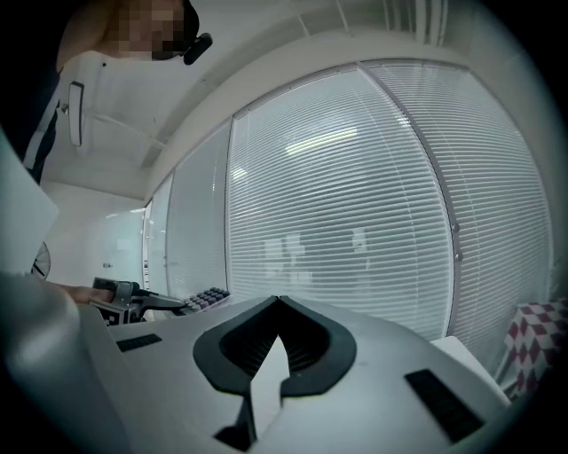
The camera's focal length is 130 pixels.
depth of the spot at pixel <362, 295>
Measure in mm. 431
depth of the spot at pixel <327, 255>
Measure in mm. 509
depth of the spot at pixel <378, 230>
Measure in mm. 437
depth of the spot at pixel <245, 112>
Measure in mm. 871
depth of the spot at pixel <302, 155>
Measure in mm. 608
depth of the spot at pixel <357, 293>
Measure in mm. 441
